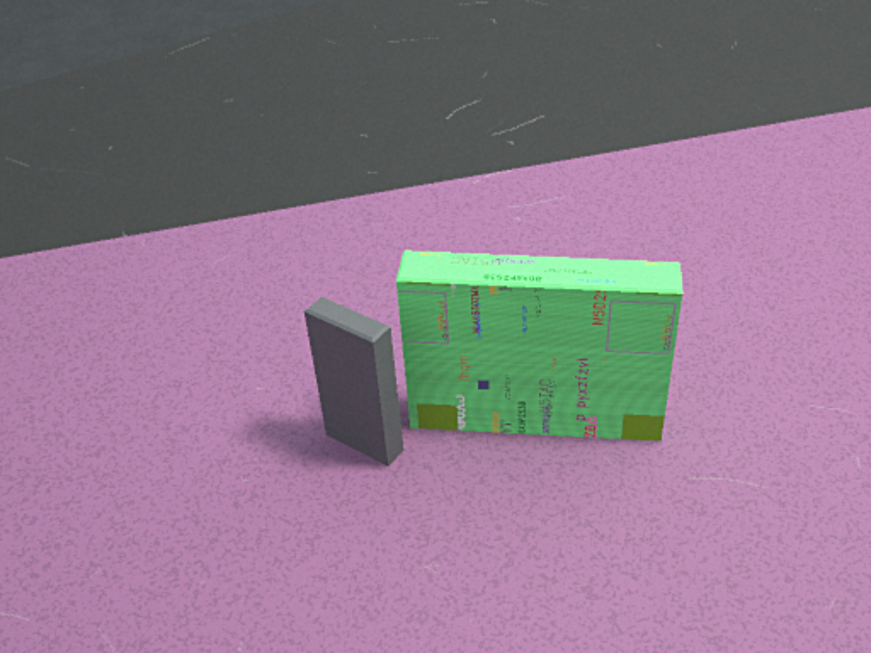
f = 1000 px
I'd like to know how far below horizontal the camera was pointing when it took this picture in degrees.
41
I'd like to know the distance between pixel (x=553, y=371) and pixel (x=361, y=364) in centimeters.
5.6
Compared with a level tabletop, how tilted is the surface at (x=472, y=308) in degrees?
90
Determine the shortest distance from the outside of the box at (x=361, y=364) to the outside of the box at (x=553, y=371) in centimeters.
0.9
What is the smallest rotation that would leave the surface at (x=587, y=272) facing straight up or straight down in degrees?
0
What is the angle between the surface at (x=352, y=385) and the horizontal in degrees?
90
